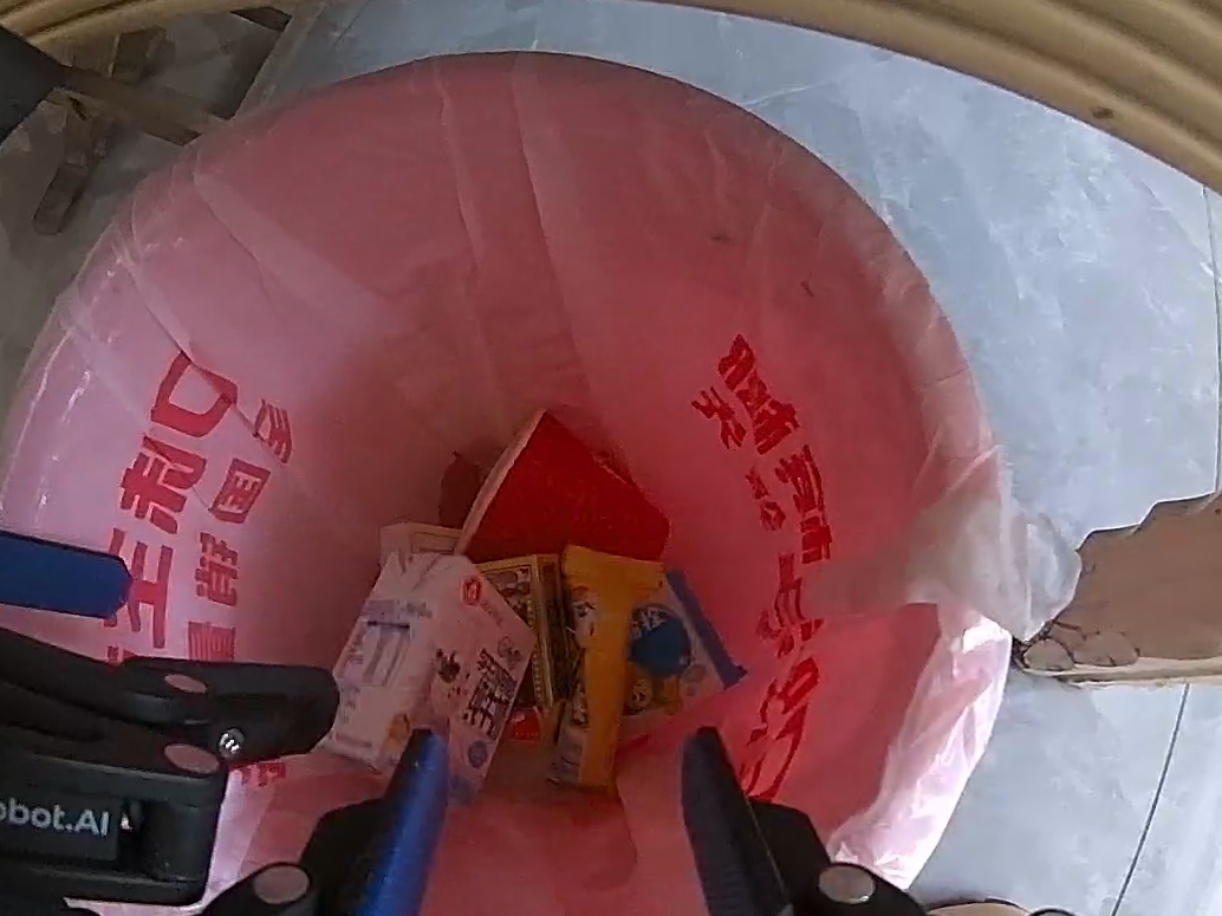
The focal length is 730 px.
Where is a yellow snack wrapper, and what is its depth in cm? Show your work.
Pixel: (606, 586)
Edge pixels: (567, 782), (615, 557)
Span in the image = √((615 - 567)² + (782 - 557)²) = 230 px
Real span ≈ 9.9 cm
Distance from the camera = focal length × real span / span in the image = 730 × 9.9 / 230 = 31.4 cm
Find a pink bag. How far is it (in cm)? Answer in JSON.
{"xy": [364, 278], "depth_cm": 23.0}
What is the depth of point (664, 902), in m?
0.163
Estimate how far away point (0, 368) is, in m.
0.531
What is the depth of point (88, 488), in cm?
19.2
